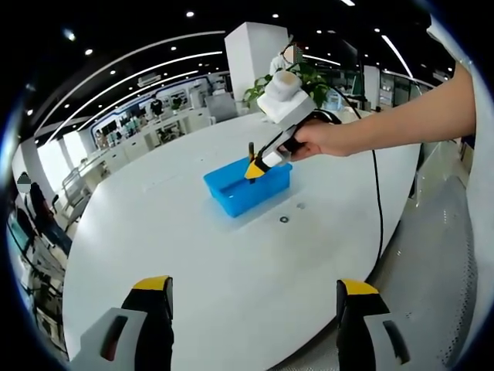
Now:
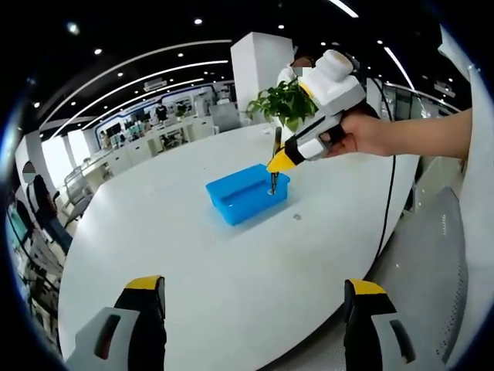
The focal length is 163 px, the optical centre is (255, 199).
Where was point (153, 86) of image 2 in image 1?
[148, 81]
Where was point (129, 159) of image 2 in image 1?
[126, 156]
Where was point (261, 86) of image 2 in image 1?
[257, 75]
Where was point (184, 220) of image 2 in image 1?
[183, 214]
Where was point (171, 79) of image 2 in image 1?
[165, 73]
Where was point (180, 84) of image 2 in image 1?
[174, 77]
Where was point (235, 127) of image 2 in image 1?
[232, 116]
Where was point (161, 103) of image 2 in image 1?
[156, 98]
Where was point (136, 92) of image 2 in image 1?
[130, 88]
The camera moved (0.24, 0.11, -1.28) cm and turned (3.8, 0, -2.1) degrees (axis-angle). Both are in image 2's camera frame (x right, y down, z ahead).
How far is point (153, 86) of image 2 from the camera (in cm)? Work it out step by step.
In image 1: (148, 81)
Lens distortion: too large to triangulate
Depth ≈ 318.2 cm
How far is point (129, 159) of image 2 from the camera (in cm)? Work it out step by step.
In image 1: (126, 156)
Lens distortion: too large to triangulate
Depth ≈ 183.6 cm
